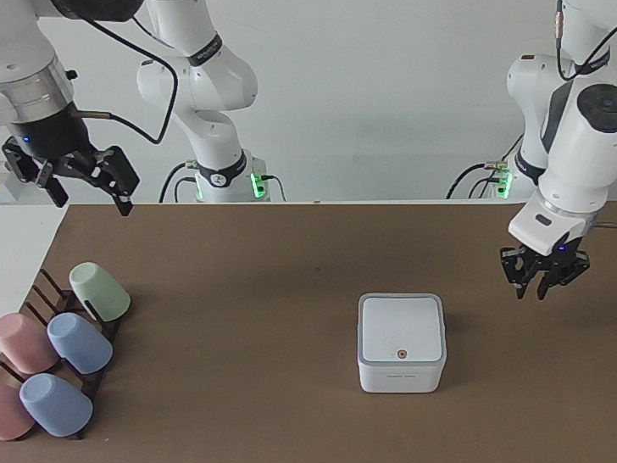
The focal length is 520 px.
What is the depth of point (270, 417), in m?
0.924
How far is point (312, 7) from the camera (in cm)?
147.6
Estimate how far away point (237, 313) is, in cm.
105.5
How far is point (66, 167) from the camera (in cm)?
62.6
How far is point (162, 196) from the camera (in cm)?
145.6
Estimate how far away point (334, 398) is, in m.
0.949
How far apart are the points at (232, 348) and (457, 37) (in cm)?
115.6
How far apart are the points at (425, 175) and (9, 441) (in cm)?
155.3
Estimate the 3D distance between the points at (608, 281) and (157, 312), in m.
0.945
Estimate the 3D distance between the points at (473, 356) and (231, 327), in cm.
48.1
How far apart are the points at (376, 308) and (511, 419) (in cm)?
31.3
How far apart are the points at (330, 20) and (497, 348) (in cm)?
109.2
